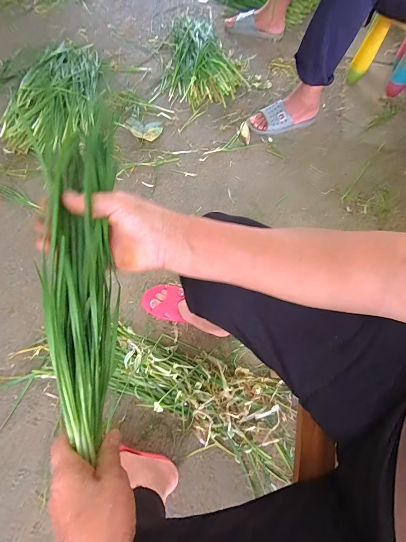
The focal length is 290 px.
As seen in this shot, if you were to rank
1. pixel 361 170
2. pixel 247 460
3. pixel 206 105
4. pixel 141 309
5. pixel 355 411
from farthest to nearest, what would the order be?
pixel 206 105 → pixel 361 170 → pixel 141 309 → pixel 247 460 → pixel 355 411

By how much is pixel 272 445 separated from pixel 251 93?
1092 millimetres

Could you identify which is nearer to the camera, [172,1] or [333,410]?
[333,410]

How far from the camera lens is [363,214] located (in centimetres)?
86.7

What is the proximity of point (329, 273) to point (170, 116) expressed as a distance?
94.6 cm

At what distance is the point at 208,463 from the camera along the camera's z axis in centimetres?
63.0

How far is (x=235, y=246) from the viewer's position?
10.79 inches

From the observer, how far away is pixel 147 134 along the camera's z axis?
3.179 feet

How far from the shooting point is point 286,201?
90.0 cm

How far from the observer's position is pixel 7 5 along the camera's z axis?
115.8cm

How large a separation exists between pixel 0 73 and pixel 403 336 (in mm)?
1441

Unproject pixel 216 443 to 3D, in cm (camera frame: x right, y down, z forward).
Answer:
(2.9, 38.5, 63.8)

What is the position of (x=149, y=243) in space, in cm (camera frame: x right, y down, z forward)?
(-5.1, -2.6, 27.1)

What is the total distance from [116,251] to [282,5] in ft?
3.63

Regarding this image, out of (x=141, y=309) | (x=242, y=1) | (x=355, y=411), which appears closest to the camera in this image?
(x=355, y=411)

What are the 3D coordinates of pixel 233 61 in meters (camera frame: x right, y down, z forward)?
(0.112, -0.758, 1.039)

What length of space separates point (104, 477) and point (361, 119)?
1164mm

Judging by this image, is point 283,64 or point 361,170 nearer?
point 361,170

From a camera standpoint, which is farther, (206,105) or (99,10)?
(99,10)

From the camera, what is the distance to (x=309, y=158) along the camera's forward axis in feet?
3.06

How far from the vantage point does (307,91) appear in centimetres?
86.5

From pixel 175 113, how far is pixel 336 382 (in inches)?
39.54

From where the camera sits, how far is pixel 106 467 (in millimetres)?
244
